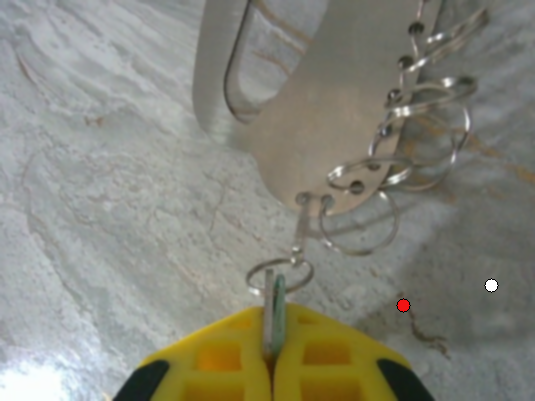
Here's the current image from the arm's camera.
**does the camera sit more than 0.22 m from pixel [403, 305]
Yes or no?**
no

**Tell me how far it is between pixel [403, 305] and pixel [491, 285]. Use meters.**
0.023 m

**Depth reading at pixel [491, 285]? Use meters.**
0.086 m

